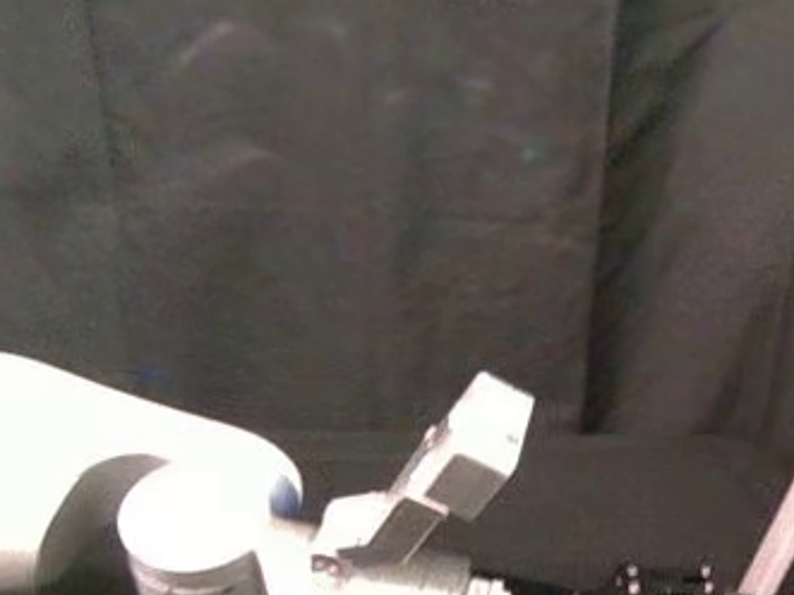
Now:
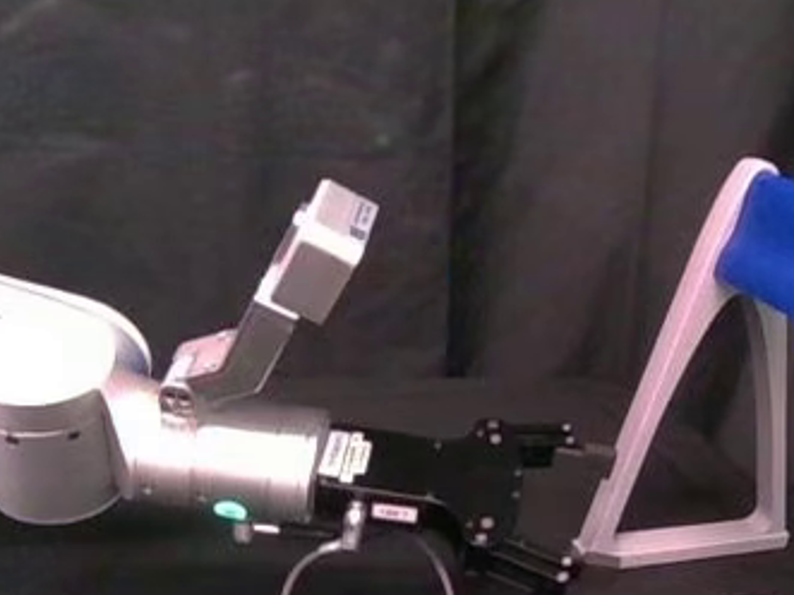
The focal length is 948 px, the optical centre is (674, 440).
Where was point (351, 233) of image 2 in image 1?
[506, 440]
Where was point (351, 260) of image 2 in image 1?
[504, 470]
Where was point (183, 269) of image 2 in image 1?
[333, 325]
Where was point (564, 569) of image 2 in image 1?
out of view
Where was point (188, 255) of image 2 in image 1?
[338, 312]
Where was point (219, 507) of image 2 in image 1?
out of view
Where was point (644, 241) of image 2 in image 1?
[788, 302]
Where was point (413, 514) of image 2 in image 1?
out of view
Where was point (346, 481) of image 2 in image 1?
out of view
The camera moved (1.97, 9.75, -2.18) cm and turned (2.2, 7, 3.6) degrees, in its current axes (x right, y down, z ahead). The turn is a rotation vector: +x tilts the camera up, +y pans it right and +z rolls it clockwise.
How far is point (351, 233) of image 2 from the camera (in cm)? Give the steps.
Match in image 1: (506, 440)
Lens distortion: small
Corrected for the turn = (506, 440) rotated by (-2.2, -7, -3.6) degrees = (385, 492)
Disparity in y = 492 - 233 = 259 px
Pixels from centre = 492 - 440 = 52 px
Depth = (focal length · move down - pixels from centre · move ahead) / disparity = (948 · 9.75 - 52 · (-2.18)) / 259 = (9243 - (-113.36)) / 259 = 9356.36 / 259 = 36.1 cm
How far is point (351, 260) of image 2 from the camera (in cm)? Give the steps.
Match in image 1: (504, 470)
Lens distortion: small
Corrected for the turn = (504, 470) rotated by (-2.2, -7, -3.6) degrees = (384, 523)
Disparity in y = 523 - 260 = 263 px
Pixels from centre = 523 - 440 = 83 px
Depth = (focal length · move down - pixels from centre · move ahead) / disparity = (948 · 9.75 - 83 · (-2.18)) / 263 = (9243 - (-180.94)) / 263 = 9423.94 / 263 = 35.8 cm
